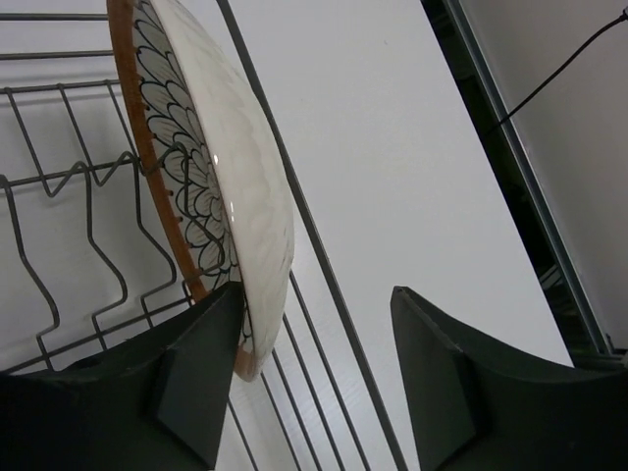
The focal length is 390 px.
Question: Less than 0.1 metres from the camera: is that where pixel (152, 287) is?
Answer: No.

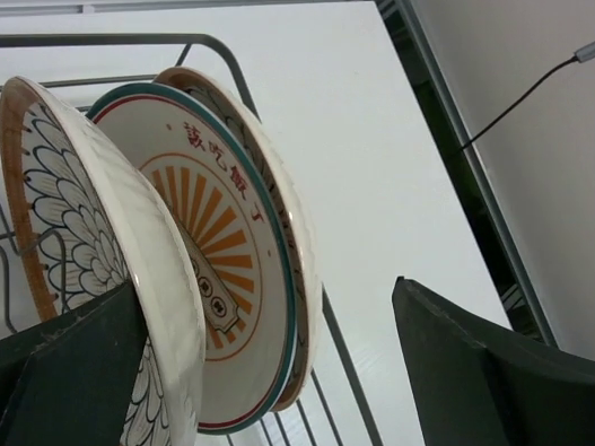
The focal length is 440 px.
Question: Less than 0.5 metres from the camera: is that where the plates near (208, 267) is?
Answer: Yes.

